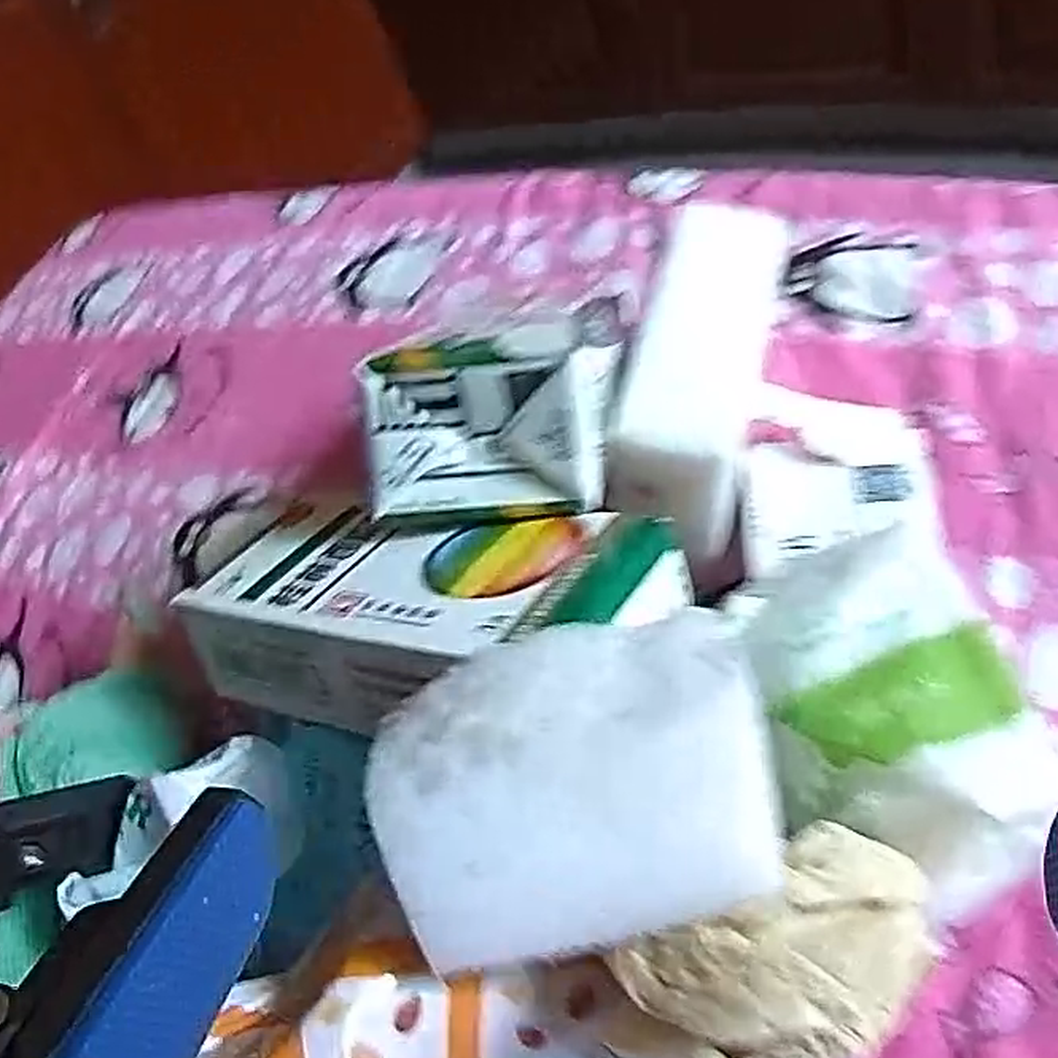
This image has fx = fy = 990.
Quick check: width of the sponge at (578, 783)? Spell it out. fifty-eight millimetres
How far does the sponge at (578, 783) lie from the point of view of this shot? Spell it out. one hundred thirty-four millimetres
